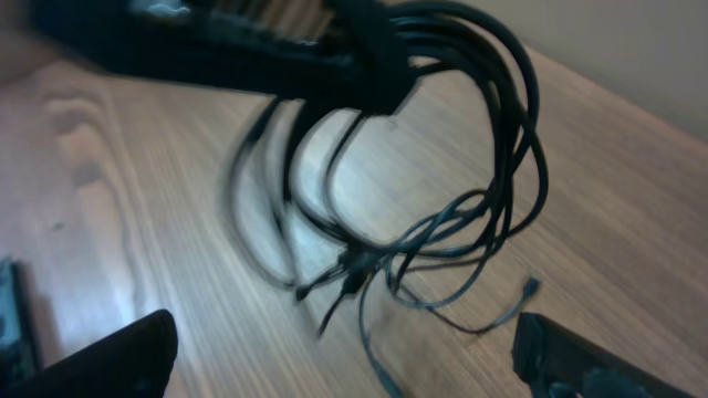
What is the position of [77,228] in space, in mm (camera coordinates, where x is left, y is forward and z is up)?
(346, 452, -38)

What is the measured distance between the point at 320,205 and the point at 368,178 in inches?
2.71

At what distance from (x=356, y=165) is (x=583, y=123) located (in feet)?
0.972

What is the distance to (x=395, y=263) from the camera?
382mm

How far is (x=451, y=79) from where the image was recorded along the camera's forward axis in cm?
52.3

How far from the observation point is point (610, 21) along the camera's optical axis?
44.4cm

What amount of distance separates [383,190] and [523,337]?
34.5 cm

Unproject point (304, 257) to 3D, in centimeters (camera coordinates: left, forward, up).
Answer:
(5.0, 39.9, -6.6)

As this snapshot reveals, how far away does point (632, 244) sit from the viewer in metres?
0.369

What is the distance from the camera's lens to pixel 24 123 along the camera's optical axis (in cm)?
56.8

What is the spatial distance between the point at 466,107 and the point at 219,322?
0.406 metres

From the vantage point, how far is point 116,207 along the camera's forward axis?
46.2 cm

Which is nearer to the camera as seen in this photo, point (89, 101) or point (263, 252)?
point (263, 252)

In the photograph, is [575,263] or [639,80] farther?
[639,80]

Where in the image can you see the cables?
[443,210]

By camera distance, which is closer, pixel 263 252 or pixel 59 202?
pixel 263 252

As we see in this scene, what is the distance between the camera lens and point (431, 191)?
16.77 inches

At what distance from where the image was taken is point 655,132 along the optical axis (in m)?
0.439
